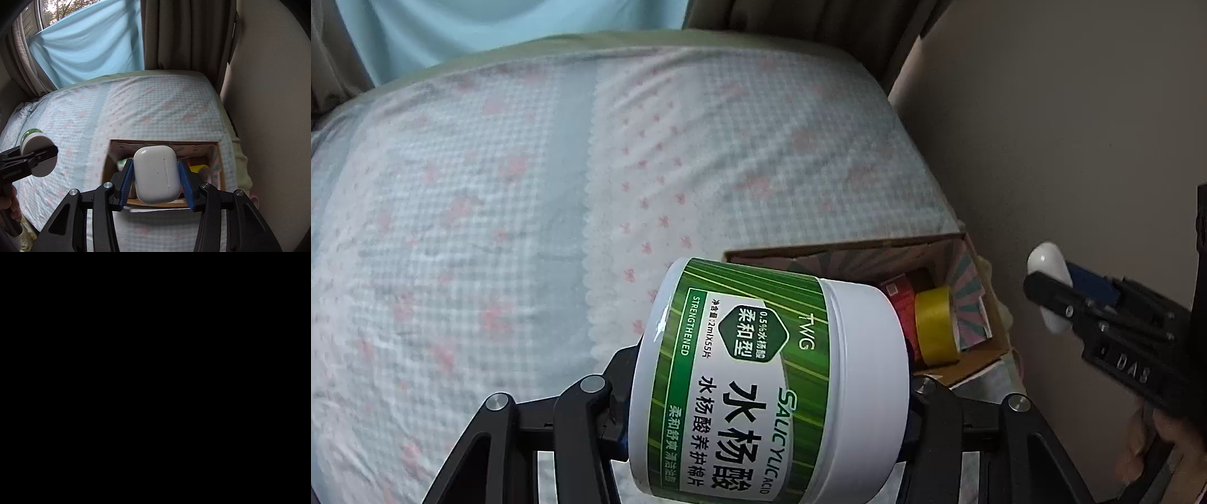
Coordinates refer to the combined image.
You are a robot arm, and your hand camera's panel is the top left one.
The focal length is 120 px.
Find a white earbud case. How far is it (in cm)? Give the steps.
Pixel: (157, 174)
Endpoints: (134, 177), (179, 172)
Size in pixels = sqrt((179 - 134)^2 + (177 - 172)^2) = 45 px
Physical size ≈ 4.1 cm
Distance = focal length * physical size / size in pixels = 120 * 4.1 / 45 = 10.9 cm
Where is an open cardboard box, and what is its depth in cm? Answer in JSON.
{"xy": [217, 155], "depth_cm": 28.4}
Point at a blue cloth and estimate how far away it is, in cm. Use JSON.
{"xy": [87, 48], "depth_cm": 69.5}
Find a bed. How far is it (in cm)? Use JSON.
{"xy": [136, 108], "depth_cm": 52.2}
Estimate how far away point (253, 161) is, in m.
0.43
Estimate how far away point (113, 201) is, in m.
0.06
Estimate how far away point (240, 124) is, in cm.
57.0
